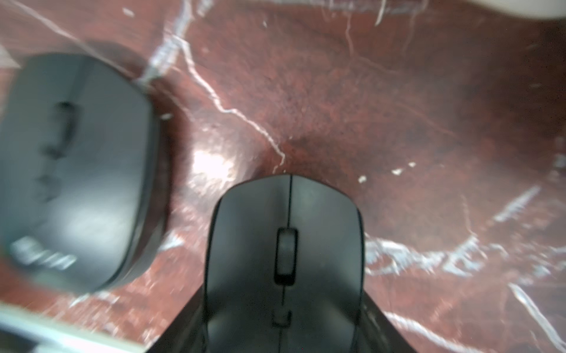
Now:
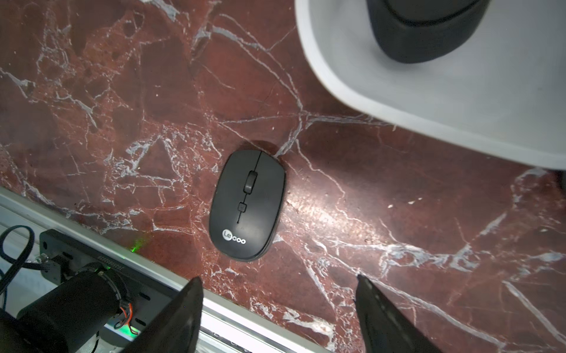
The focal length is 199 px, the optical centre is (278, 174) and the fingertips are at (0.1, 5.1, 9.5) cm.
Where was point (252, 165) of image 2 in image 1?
[64, 89]
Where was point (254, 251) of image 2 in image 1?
[107, 273]
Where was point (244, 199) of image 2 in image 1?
[52, 168]
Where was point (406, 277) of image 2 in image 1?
[379, 289]
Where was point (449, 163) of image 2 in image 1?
[469, 95]
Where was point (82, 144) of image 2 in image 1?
out of view
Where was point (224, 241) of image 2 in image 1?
[21, 267]
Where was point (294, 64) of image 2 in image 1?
out of view
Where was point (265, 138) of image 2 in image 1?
[114, 38]
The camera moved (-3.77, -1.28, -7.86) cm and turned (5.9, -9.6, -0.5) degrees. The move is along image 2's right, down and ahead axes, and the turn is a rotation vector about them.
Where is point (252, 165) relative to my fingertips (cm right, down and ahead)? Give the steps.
Match in image 1: (64, 89)
Lens distortion: small
With the camera's turn undone = (64, 89) rotated by (-5.9, 9.6, 0.5) degrees = (131, 121)
Shift in x = 131 - 252 = -121 px
Pixels from centre = 131 - 278 = -147 px
Depth = (focal length * move right - pixels from centre * move ahead) / shift = (199 * (-3.77) - (-147) * (-7.86)) / (-121) = (-750.23 - 1155.42) / (-121) = -1905.65 / (-121) = 15.7 cm
Right of the camera = (x - centre x) * depth / focal length = (252 - 278) * 15.7 / 199 = -2.1 cm
Down from the camera = (y - centre y) * depth / focal length = (165 - 174) * 15.7 / 199 = -0.7 cm
Offset = (right, down, depth) - fingertips = (-2.1, -0.7, 15.7) - (0.1, 5.1, 9.5) = (-2.2, -5.8, 6.2) cm
Would the fingertips close on that exact spot? no
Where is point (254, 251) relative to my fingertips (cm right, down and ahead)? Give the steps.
Match in image 1: (107, 273)
Lens distortion: small
With the camera's turn undone = (107, 273) rotated by (-5.9, 9.6, 0.5) degrees = (150, 285)
Shift in x = 150 - 254 = -104 px
Pixels from centre = 150 - 278 = -128 px
Depth = (focal length * move right - pixels from centre * move ahead) / shift = (199 * (-3.77) - (-128) * (-7.86)) / (-104) = (-750.23 - 1006.08) / (-104) = -1756.31 / (-104) = 16.9 cm
Right of the camera: about -2.1 cm
Down from the camera: about 6.1 cm
Offset = (right, down, depth) - fingertips = (-2.1, 6.1, 16.9) - (0.1, 5.1, 9.5) = (-2.2, 1.0, 7.4) cm
Would the fingertips close on that exact spot? no
